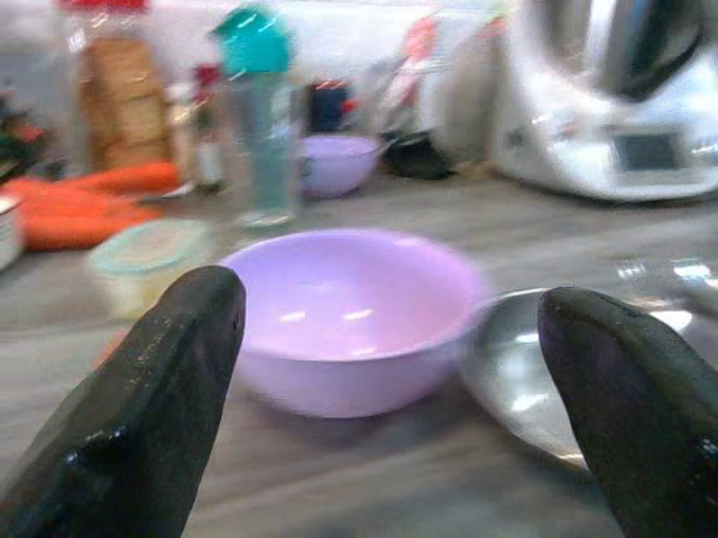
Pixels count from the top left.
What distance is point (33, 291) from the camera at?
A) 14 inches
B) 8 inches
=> A
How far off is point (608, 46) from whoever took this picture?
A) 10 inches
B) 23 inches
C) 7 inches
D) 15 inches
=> B
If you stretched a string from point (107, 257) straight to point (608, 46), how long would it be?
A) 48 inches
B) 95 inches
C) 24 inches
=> C
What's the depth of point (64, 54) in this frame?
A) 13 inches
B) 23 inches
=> B
